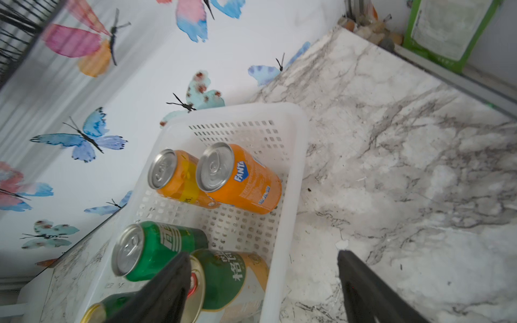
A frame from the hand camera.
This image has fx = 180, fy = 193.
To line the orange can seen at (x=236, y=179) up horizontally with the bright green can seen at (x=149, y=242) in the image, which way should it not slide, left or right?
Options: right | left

right

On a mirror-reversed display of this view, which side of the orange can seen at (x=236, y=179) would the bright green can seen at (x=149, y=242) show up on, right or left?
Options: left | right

right

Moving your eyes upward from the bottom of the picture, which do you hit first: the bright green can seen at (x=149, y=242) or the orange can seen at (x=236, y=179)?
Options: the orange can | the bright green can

the bright green can

